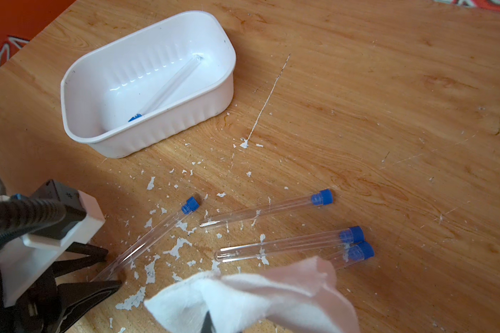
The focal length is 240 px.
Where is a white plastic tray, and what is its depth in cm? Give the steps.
Position in the image: (113, 79)
Opposite edges: (125, 36), (170, 135)
Apparent size = √((170 - 125)² + (135 - 36)²) = 109 px
Actual size ≈ 17.1 cm
Depth = focal length × actual size / apparent size = 240 × 17.1 / 109 = 37.7 cm
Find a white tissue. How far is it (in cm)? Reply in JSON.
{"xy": [236, 301], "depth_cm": 8.7}
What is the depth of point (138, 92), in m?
0.41
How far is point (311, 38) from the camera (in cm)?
40.0
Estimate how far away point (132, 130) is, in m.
0.32
